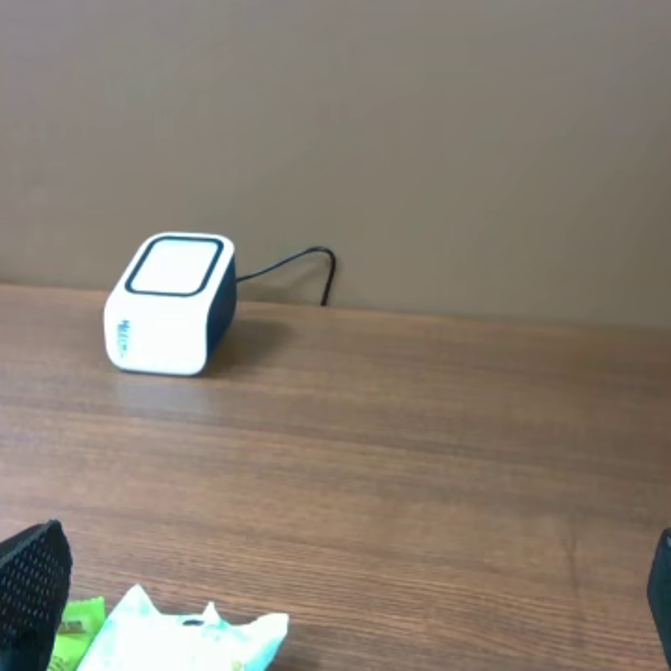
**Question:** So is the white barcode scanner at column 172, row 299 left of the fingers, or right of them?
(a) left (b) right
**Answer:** a

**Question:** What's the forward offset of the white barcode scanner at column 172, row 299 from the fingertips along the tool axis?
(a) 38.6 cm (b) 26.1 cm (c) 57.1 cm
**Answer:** a

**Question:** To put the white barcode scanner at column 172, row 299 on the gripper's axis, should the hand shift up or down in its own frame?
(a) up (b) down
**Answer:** b

